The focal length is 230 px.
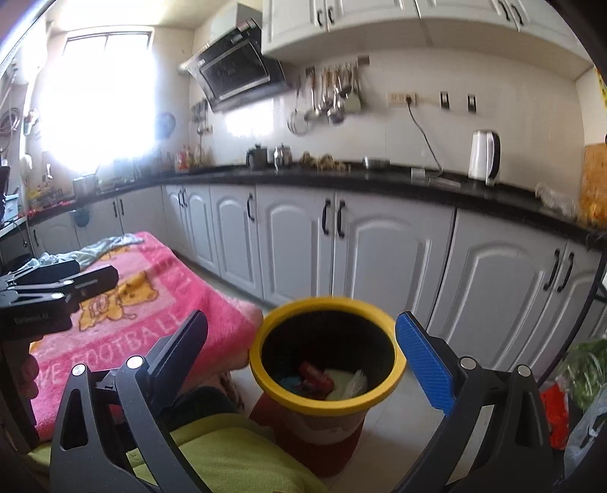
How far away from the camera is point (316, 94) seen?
47.99 inches

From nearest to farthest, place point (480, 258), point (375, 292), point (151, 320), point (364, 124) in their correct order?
point (151, 320)
point (480, 258)
point (375, 292)
point (364, 124)

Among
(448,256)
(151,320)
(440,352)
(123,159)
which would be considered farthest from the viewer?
(123,159)

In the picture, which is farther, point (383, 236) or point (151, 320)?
point (383, 236)

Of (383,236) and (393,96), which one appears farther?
(393,96)

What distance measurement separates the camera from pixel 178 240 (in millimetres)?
1735

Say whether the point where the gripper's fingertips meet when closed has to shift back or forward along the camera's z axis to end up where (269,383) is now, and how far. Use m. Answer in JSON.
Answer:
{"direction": "forward", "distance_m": 0.163}

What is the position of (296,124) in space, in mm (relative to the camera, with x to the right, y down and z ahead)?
(-31, -803, 1343)

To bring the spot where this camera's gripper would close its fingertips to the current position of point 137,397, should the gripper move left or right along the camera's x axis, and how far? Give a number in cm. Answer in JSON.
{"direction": "left", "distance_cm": 5.5}

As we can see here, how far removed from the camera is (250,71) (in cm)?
125.4

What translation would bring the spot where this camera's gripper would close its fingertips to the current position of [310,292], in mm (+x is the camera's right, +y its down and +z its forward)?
(36, 150, 852)

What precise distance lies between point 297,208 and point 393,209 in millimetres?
372

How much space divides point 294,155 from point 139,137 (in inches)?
67.34

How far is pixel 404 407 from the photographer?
2.097 feet

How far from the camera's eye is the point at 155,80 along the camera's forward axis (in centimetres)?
164.9

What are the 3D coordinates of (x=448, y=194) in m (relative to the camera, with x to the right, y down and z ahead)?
(0.389, -0.146, 0.518)

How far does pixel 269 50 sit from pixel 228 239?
1142 millimetres

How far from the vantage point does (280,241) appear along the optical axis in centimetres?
99.0

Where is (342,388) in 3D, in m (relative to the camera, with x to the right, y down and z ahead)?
(0.089, 0.305, 0.440)

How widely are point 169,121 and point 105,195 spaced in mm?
1178

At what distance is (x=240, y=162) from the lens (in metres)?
1.820

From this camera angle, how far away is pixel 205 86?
1.545m

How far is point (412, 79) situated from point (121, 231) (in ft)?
7.327

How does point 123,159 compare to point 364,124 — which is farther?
point 123,159

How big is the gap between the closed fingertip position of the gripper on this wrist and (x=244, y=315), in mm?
271

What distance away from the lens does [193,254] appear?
5.321 feet

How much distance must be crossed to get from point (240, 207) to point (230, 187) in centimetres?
12.0
